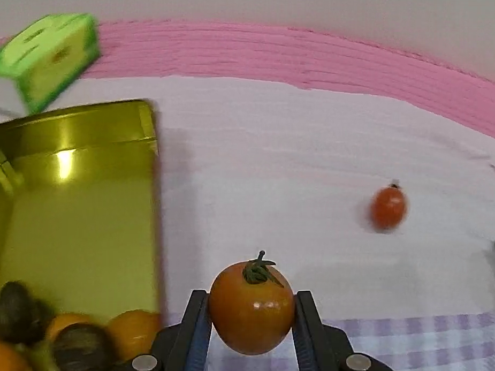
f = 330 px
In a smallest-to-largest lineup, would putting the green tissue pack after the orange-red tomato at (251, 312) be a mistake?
no
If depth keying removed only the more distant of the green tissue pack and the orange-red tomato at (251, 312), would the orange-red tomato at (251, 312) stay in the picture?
yes
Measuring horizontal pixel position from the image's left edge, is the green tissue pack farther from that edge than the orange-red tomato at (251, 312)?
no
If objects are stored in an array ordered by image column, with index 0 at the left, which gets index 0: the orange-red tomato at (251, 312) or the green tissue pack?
the green tissue pack
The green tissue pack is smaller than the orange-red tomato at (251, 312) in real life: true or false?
false
